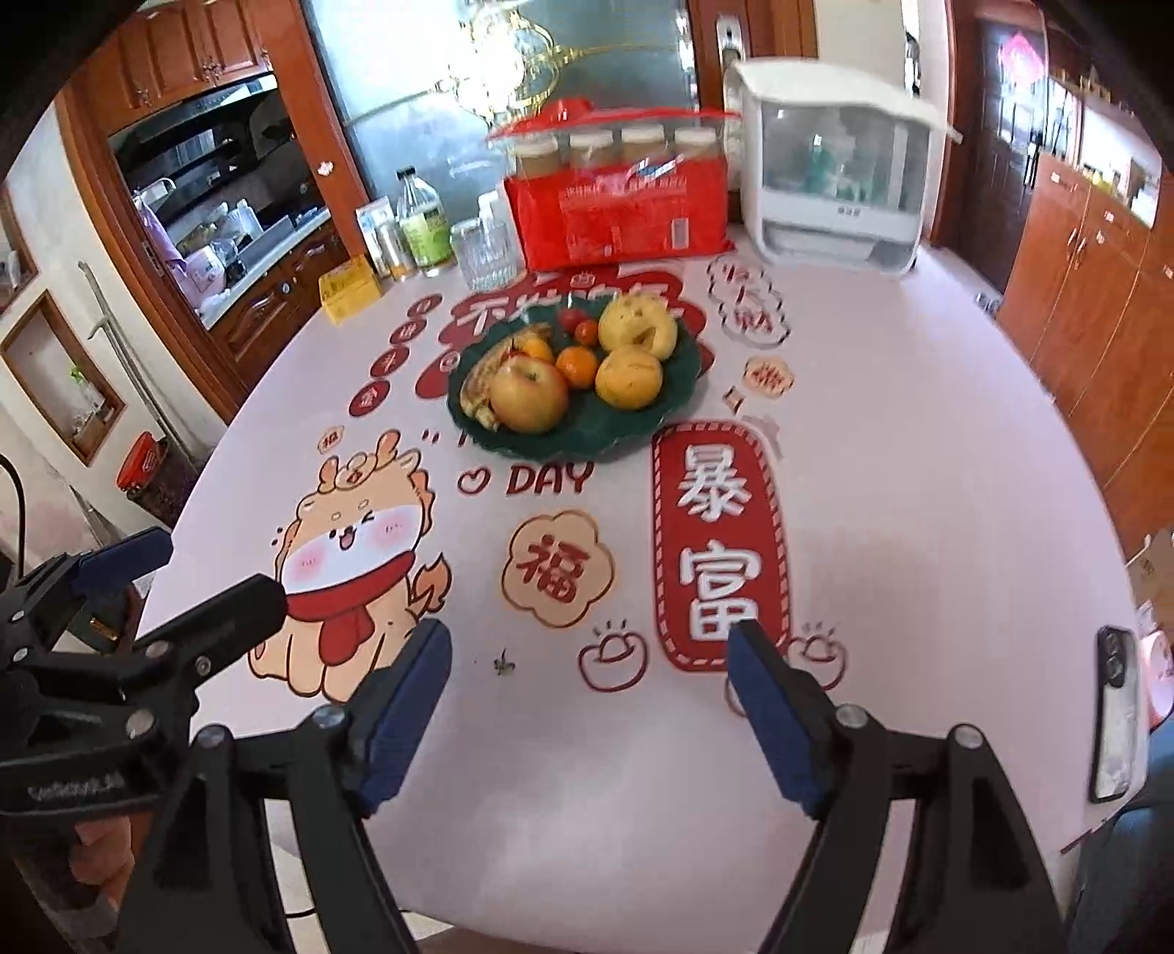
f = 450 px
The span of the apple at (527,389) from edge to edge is 6.5 centimeters.
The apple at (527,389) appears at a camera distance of 34.3 centimeters.
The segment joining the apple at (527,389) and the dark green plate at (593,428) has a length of 6.7 centimeters.
